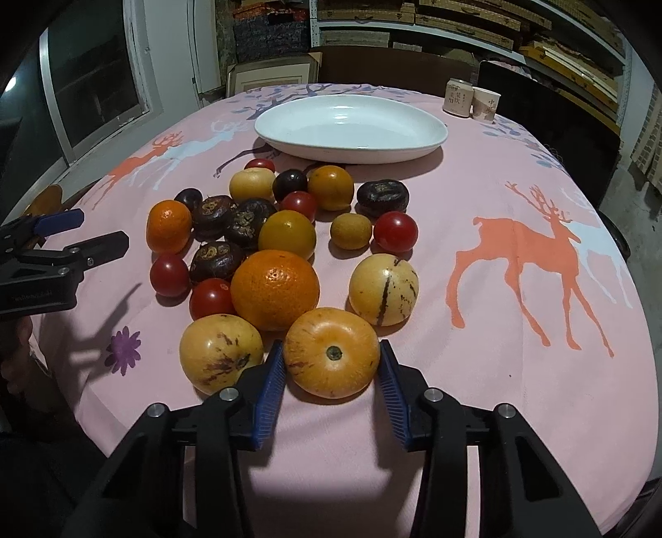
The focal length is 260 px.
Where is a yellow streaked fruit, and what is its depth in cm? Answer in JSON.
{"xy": [221, 353], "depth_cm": 9.8}
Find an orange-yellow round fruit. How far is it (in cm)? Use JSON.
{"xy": [331, 352], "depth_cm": 10.4}
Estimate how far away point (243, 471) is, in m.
0.090
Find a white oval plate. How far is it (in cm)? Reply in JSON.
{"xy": [352, 128], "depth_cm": 32.0}
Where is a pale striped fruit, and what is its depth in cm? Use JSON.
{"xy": [384, 289], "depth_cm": 12.7}
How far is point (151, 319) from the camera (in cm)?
14.1
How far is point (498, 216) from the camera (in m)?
0.208
